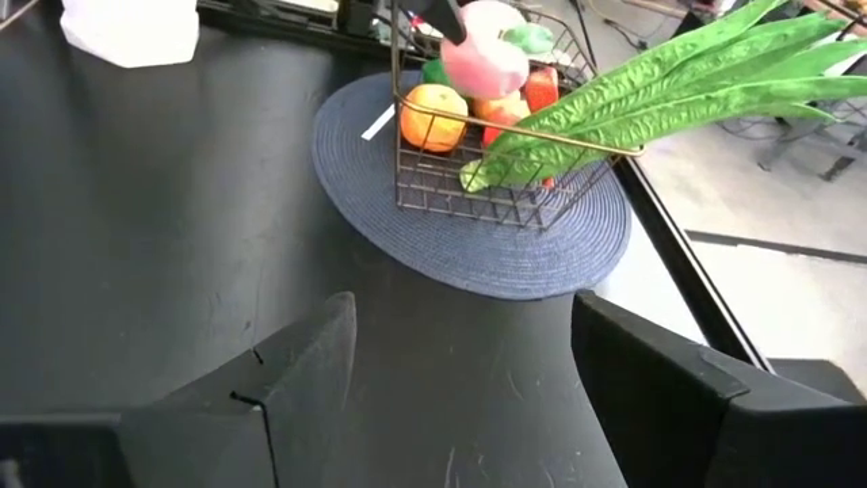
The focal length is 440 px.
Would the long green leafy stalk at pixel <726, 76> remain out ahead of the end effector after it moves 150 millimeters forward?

yep

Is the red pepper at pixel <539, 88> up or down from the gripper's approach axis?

up

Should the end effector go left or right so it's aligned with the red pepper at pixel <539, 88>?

right

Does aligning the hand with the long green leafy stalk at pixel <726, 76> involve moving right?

yep

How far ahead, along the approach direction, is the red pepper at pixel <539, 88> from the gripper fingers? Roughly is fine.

32 centimeters

